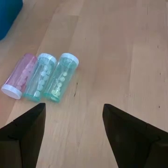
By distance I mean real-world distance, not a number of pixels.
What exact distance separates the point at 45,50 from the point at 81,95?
0.096 meters

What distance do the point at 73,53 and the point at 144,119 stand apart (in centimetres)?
13.4

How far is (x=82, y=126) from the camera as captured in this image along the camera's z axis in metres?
0.183

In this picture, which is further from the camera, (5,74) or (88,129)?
(5,74)

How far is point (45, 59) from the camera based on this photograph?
19.8cm

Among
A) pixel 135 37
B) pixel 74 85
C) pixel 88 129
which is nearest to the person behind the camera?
pixel 88 129

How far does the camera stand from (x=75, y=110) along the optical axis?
0.629ft

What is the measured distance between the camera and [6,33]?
0.253m

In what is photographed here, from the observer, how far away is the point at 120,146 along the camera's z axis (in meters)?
0.084

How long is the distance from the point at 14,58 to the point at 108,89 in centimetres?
15.3

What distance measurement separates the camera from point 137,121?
8.1 centimetres

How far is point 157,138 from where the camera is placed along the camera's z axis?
0.064 meters

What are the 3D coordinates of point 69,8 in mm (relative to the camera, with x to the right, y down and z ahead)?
(-28, -142, 287)

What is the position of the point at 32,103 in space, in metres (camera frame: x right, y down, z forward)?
(-0.069, 0.026, 0.194)

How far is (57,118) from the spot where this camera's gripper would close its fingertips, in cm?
8.4

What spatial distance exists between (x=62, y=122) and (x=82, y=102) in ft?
0.117

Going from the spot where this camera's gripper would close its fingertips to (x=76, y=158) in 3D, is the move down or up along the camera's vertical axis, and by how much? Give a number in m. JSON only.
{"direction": "down", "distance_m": 0.062}

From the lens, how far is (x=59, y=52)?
0.236 metres

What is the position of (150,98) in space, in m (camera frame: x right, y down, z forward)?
(0.082, 0.018, 0.204)

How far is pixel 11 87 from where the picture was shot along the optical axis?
177 millimetres

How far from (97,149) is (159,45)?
0.179 metres

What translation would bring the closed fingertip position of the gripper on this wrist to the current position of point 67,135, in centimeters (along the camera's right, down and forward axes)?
(-1.4, 4.1, 6.7)

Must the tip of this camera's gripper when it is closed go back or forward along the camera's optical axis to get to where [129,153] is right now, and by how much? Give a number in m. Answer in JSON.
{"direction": "back", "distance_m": 0.034}

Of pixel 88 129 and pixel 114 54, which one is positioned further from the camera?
pixel 114 54

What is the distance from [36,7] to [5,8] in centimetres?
7.4

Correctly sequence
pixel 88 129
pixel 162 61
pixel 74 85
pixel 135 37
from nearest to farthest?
1. pixel 88 129
2. pixel 74 85
3. pixel 162 61
4. pixel 135 37

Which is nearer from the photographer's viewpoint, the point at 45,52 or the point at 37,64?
the point at 37,64
